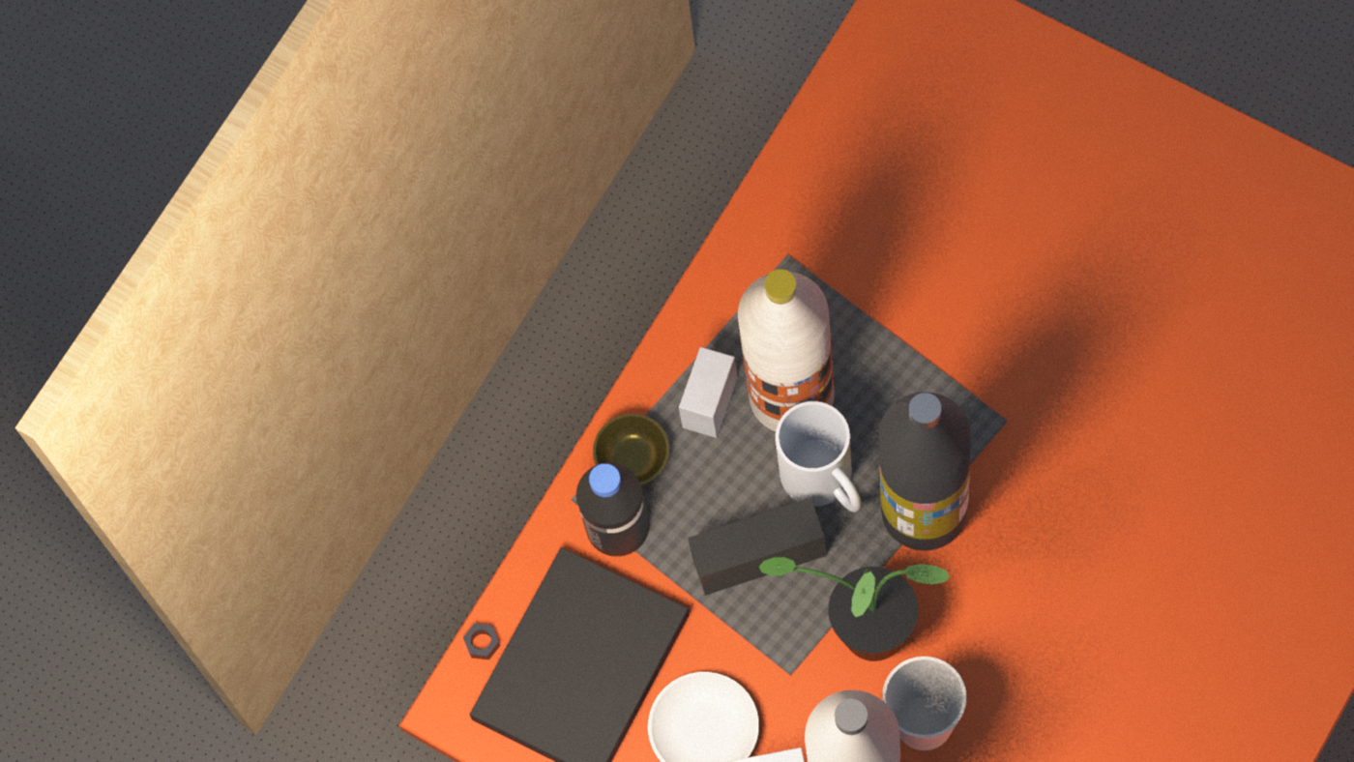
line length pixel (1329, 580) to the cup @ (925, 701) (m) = 0.42
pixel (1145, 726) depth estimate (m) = 3.38
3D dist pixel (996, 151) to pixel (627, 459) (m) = 0.52
